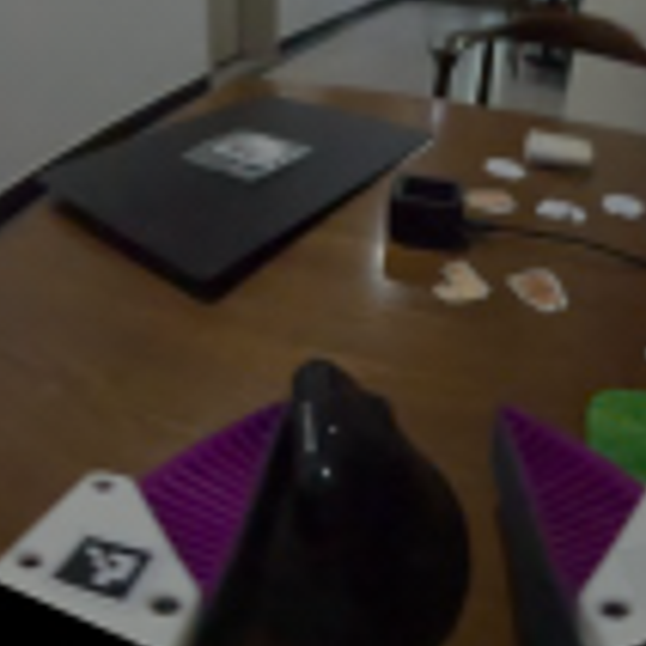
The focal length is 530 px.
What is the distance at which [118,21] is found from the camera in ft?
6.49

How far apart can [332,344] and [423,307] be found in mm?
61

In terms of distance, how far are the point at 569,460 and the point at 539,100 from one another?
3.39 m

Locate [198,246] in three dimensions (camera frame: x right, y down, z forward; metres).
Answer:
(-0.080, -0.046, 0.331)

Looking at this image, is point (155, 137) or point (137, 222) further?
point (155, 137)

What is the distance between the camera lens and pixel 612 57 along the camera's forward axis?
3.300 ft

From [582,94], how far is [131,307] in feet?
5.62

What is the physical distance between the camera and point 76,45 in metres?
1.81

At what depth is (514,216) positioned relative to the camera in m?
0.39

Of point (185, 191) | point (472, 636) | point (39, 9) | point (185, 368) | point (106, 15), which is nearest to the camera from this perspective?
point (472, 636)

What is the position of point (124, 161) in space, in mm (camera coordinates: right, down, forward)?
(-177, -133, 431)

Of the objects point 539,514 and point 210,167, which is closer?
point 539,514

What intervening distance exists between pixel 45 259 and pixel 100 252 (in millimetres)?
44

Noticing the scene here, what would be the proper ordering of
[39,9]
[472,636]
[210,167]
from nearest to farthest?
[472,636] < [210,167] < [39,9]

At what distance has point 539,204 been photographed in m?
0.41

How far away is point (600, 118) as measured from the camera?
1.47m

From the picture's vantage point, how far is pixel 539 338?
0.29m

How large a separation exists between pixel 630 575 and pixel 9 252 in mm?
407

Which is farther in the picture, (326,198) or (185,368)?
(326,198)

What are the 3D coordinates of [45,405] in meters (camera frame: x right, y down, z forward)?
(-0.144, 0.049, 0.249)

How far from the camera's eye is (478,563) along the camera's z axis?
0.620ft

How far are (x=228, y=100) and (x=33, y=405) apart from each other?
1.523ft

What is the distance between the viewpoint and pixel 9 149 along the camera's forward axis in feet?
5.52
